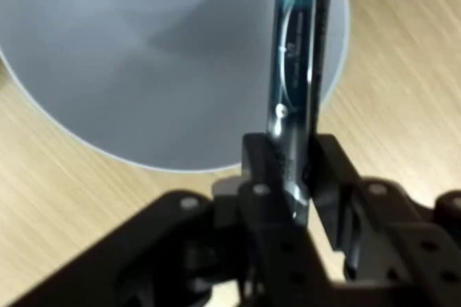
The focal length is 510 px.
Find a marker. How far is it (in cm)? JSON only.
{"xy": [300, 41], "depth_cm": 14.2}
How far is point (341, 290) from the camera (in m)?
0.094
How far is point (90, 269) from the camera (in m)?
0.097
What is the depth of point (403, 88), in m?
0.298
